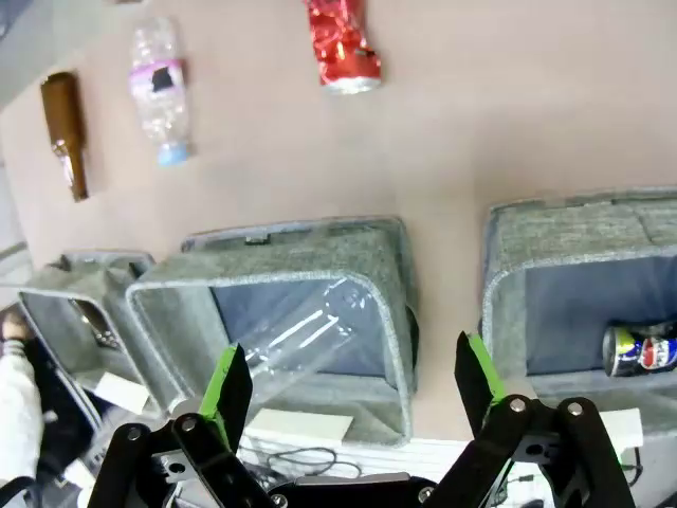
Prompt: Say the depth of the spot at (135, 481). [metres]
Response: 0.077

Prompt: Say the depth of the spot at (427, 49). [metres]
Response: 0.292

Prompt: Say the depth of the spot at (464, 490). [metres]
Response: 0.069

